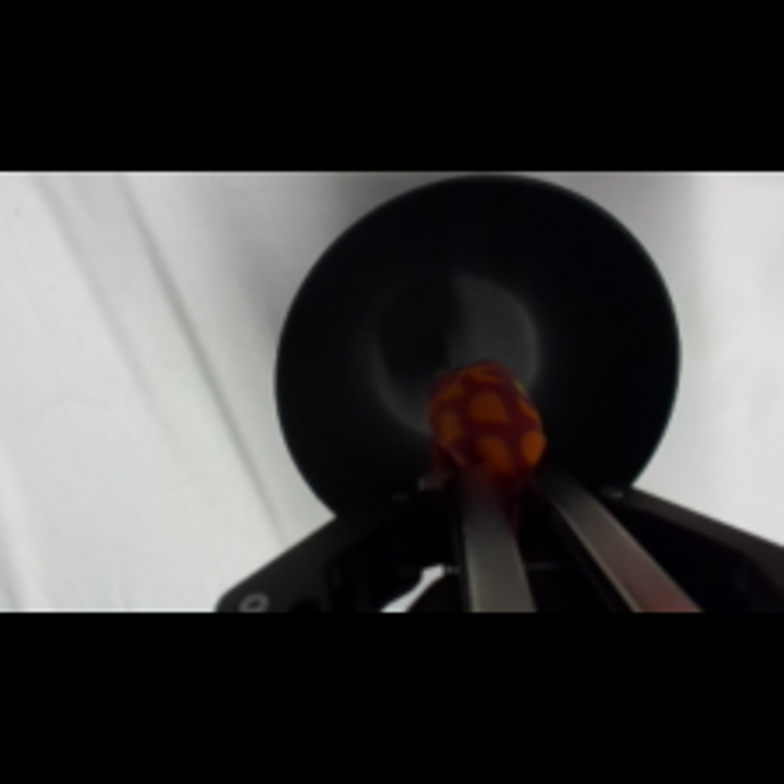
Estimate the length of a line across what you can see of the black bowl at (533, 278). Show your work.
Real size: about 16.9 cm
Edges: (281, 354), (675, 320)
Size in the image = sqrt((675 - 281)^2 + (354 - 320)^2) = 395 px
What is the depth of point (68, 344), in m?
0.238
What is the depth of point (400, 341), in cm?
24.0
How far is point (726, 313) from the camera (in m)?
0.241
